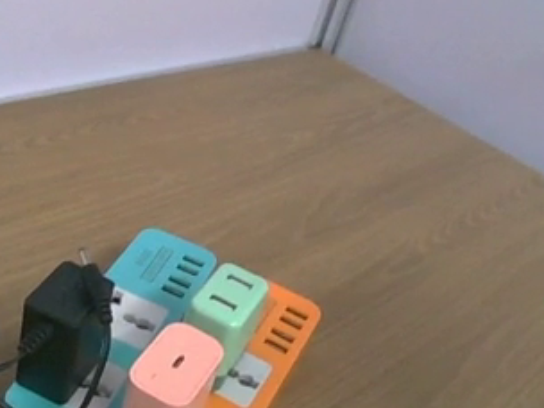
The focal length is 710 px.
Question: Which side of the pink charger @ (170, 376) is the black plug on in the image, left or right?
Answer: Left.

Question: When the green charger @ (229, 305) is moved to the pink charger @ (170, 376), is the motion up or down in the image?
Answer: Down.

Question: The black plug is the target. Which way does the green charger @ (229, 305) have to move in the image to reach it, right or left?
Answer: Left.

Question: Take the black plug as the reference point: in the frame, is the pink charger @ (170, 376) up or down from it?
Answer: Down.

